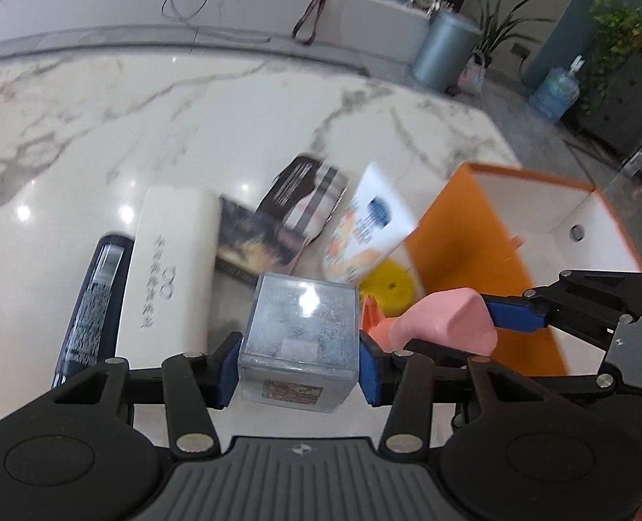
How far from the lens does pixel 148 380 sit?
8.5 cm

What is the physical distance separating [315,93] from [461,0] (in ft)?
6.120

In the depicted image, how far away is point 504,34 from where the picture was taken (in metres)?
1.557

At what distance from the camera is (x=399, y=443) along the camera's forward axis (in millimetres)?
60

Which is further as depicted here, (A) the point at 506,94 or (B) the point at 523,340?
(A) the point at 506,94

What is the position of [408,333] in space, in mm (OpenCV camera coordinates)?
(47, 38, 182)

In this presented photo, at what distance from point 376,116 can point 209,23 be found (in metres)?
1.336

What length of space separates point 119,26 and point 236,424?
1757 millimetres

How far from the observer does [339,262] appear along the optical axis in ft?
0.920

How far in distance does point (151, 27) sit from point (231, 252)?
5.256 ft

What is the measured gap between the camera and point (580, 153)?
6.537 feet

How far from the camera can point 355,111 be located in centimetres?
48.0

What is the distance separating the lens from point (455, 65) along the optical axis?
1476 millimetres

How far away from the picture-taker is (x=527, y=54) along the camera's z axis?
6.234ft

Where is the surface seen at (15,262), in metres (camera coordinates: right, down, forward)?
(-0.263, 0.003, 0.225)

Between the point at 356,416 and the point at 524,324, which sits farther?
the point at 356,416

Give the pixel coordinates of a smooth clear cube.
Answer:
(299, 337)

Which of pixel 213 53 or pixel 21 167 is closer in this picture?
pixel 21 167
